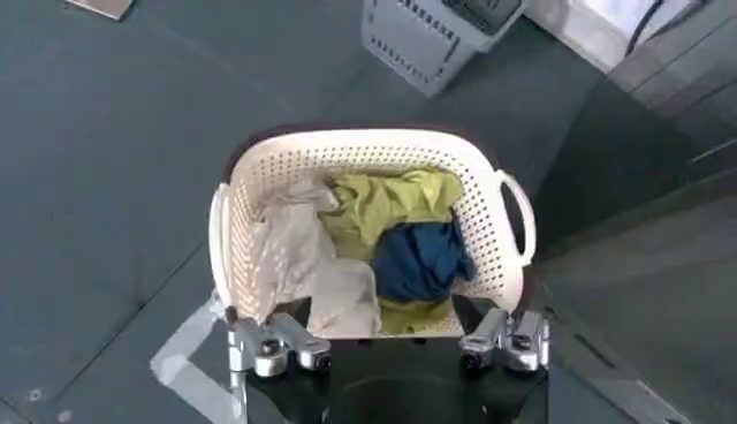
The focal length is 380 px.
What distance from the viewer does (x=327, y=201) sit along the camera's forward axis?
23.07 inches

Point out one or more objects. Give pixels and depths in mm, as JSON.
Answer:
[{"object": "basket", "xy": [236, 232], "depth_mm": 472}]

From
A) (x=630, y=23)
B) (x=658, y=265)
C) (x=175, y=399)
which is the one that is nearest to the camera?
(x=658, y=265)

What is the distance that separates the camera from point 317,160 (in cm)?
54.8

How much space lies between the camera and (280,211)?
55.8cm

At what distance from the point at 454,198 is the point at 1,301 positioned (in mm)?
665

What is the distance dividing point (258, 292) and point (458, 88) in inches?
24.29

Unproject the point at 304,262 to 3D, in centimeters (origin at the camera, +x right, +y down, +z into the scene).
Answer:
(-9.1, 7.1, 54.0)

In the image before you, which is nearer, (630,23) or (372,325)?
(372,325)

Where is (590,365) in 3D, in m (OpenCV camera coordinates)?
(0.371, 0.258, 0.633)

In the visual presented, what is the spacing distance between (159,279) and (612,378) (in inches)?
29.02

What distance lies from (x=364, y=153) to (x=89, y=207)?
0.44m

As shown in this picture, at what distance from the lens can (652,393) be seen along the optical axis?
0.57 metres

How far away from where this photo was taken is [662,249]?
1.340 feet

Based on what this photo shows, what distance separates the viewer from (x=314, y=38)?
806 millimetres

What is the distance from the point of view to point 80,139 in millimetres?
628

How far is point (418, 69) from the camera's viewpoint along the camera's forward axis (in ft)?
2.54

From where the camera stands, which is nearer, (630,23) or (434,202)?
(434,202)
